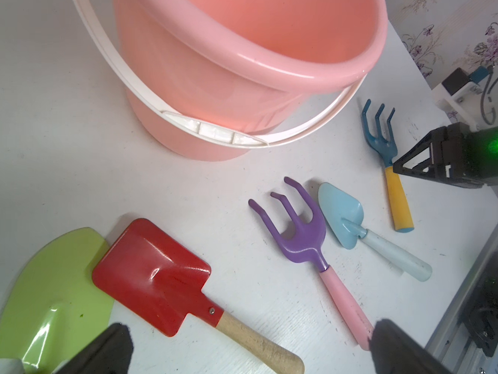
To move the light-blue trowel away from the middle of the image, do I slide it left or right?
right
If I flick the light-blue trowel sideways toward whichever left-or-right border of the image is farthest, does it go left or right?
left
